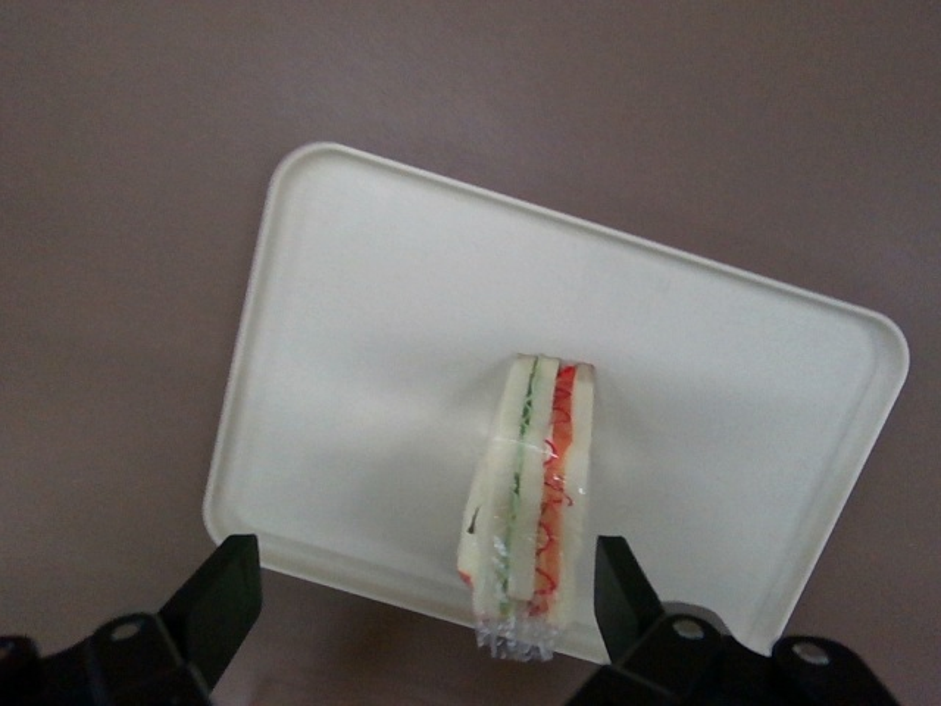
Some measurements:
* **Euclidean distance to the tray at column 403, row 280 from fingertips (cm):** 19
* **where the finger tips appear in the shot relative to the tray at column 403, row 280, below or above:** below
